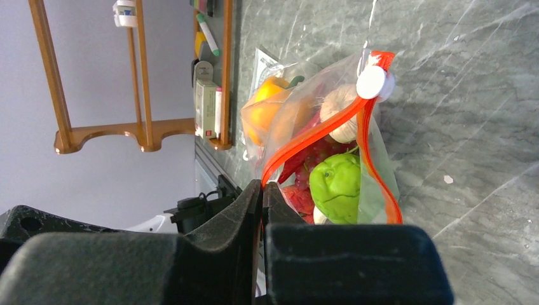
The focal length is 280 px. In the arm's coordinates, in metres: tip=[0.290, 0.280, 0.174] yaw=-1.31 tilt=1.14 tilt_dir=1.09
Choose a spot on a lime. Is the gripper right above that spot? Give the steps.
Lime: at (335, 185)
Going straight down, the gripper lands at: (432, 151)
Offset right in the image ≈ -0.039 m
Offset up in the image ≈ -0.028 m
Image right, in the arm's axes = (cos(yaw), sin(yaw)) = (cos(-1.31), sin(-1.31)) = (0.258, -0.966)
Image up, in the arm's axes = (-sin(yaw), cos(yaw)) = (0.966, 0.258)
Move = offset right × image right + offset up × image up = -0.039 × (0.258, -0.966) + (-0.028) × (0.966, 0.258) = (-0.037, 0.030) m
Target = tip + move = (0.290, 0.280) + (-0.037, 0.030) = (0.253, 0.310) m
Distance to move = √((-0.037)² + 0.030²) = 0.048 m
Lined up (within 0.02 m)? 0.048 ≥ 0.02, so no
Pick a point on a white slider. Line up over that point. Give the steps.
White slider: at (372, 82)
Going straight down, the gripper lands at: (432, 151)
Offset right in the image ≈ 0.039 m (as if seen from straight overhead; perspective puts the point's pixel left of the landing spot)
Offset up in the image ≈ 0.054 m
Image right, in the arm's axes = (cos(yaw), sin(yaw)) = (cos(-1.31), sin(-1.31)) = (0.258, -0.966)
Image up, in the arm's axes = (-sin(yaw), cos(yaw)) = (0.966, 0.258)
Move = offset right × image right + offset up × image up = 0.039 × (0.258, -0.966) + 0.054 × (0.966, 0.258) = (0.062, -0.024) m
Target = tip + move = (0.290, 0.280) + (0.062, -0.024) = (0.352, 0.256) m
Distance to move = √(0.062² + (-0.024)²) = 0.066 m
Already lined up (within 0.02 m)? 0.066 ≥ 0.02, so no
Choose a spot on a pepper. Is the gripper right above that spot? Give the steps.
Pepper: at (264, 115)
Going straight down, the gripper lands at: (432, 151)
Offset right in the image ≈ -0.127 m
Offset up in the image ≈ 0.026 m
Image right, in the arm's axes = (cos(yaw), sin(yaw)) = (cos(-1.31), sin(-1.31)) = (0.258, -0.966)
Image up, in the arm's axes = (-sin(yaw), cos(yaw)) = (0.966, 0.258)
Move = offset right × image right + offset up × image up = -0.127 × (0.258, -0.966) + 0.026 × (0.966, 0.258) = (-0.008, 0.129) m
Target = tip + move = (0.290, 0.280) + (-0.008, 0.129) = (0.282, 0.409) m
Distance to move = √((-0.008)² + 0.129²) = 0.129 m
Lined up (within 0.02 m)? 0.129 ≥ 0.02, so no
